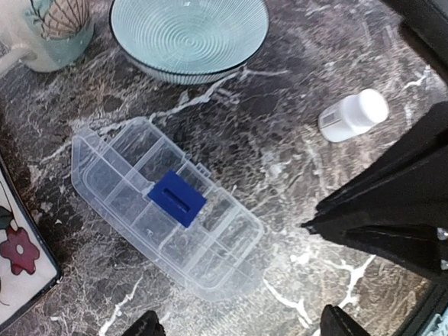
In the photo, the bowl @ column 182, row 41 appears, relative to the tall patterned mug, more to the right.
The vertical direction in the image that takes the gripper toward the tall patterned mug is up.
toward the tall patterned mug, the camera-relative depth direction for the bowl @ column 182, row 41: closer
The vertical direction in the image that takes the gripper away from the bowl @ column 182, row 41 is down.
